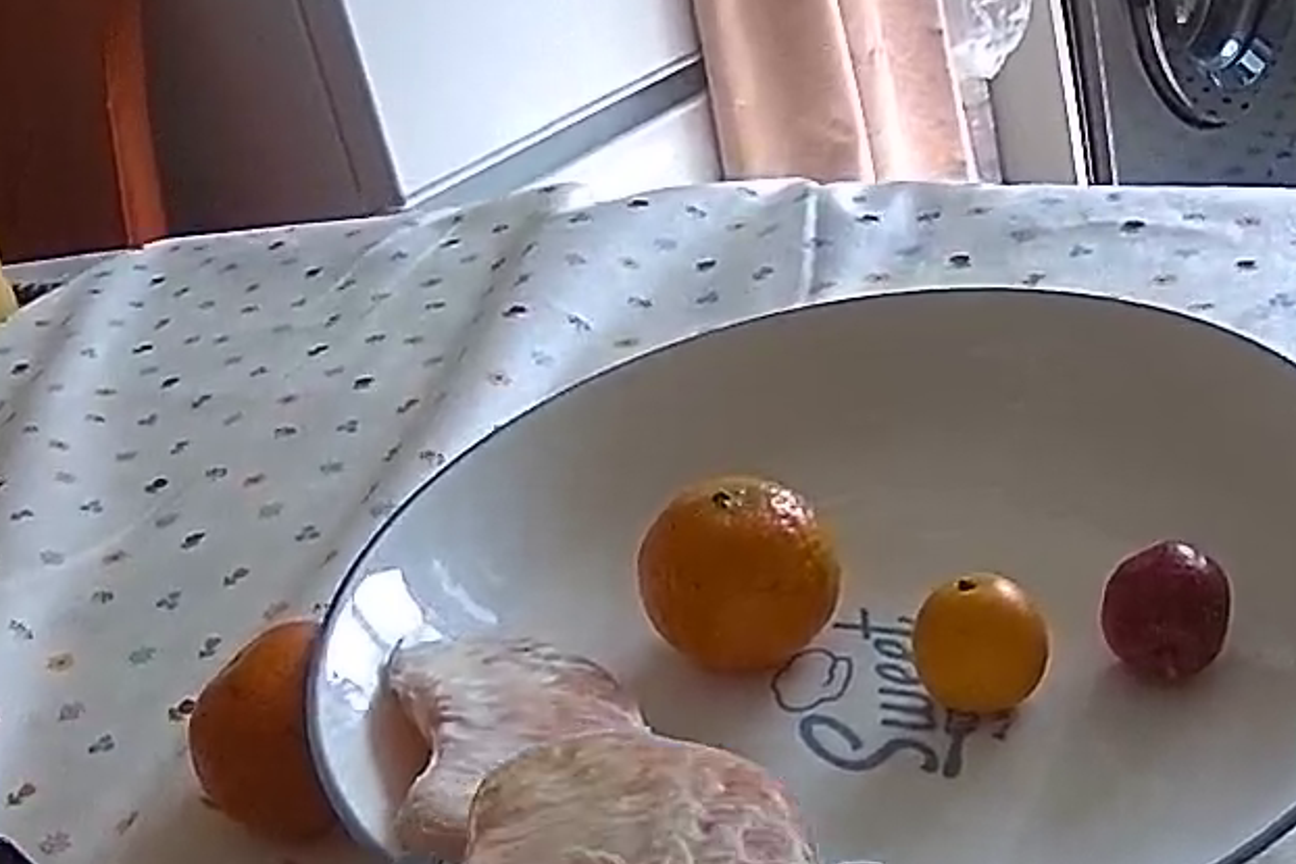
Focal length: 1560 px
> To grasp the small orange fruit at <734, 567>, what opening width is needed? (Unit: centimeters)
That'd be about 3.9 cm.
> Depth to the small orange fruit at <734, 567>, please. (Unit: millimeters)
It's about 299 mm away.
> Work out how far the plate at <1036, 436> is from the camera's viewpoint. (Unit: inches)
13.2 in, roughly.
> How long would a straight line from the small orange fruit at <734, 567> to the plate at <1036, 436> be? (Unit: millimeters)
Roughly 82 mm in a straight line.
